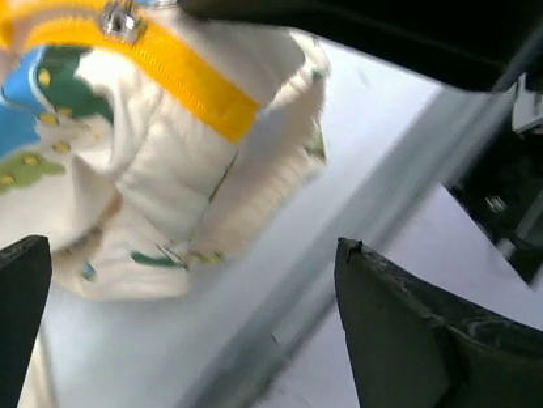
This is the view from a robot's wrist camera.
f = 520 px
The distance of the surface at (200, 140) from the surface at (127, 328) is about 0.23 metres.
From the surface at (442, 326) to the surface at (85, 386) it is 0.29 metres.
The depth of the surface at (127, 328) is 0.33 metres.
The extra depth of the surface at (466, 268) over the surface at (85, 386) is 0.13 metres.
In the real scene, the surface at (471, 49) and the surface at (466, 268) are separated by 0.37 metres, point to point.
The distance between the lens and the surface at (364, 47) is 0.12 metres.
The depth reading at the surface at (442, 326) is 0.09 metres.
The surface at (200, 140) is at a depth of 0.14 metres.
